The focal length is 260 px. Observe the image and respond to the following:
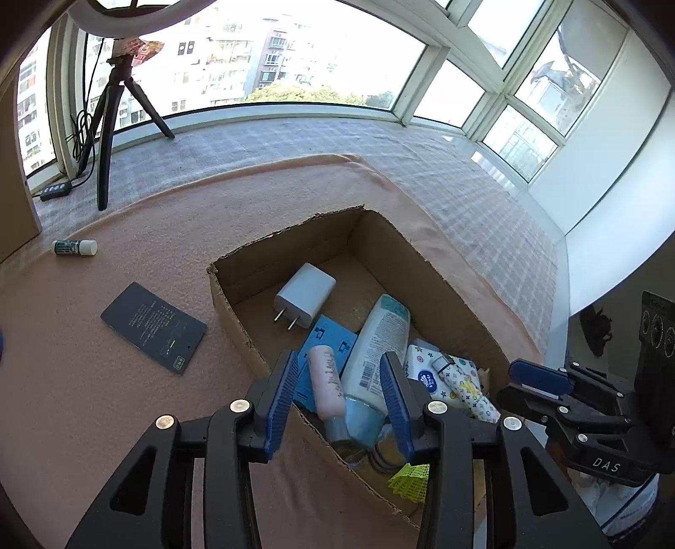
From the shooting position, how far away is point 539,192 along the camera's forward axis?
1.020 m

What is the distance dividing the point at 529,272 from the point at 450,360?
1.471 feet

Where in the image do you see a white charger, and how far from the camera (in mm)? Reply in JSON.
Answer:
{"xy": [304, 295], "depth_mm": 209}

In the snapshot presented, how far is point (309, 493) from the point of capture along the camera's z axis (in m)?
0.151

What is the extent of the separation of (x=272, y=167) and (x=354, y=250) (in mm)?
185

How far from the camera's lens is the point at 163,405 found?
0.491 ft

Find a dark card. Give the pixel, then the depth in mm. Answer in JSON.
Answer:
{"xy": [154, 327], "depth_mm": 177}

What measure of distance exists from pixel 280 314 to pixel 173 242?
0.468 feet

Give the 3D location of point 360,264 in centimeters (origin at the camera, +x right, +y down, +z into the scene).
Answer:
(2.4, -2.6, 28.4)

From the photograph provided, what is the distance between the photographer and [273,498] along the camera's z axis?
140 mm

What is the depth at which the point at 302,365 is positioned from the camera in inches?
7.62

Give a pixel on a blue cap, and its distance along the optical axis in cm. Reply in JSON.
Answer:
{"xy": [364, 422], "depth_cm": 16.5}

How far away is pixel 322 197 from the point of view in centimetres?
34.0

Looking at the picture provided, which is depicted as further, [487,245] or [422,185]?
[422,185]

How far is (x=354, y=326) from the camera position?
23.7 centimetres

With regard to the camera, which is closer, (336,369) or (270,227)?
(336,369)

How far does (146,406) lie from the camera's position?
0.143 m

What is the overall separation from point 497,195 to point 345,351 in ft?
2.550

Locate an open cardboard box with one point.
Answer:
(236, 312)

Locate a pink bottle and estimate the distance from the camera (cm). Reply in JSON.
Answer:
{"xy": [325, 380], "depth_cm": 17.4}

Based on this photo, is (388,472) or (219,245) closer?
(388,472)

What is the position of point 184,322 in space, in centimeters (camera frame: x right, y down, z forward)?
(-13.0, 2.9, 18.9)

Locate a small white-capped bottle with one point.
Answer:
[74,247]
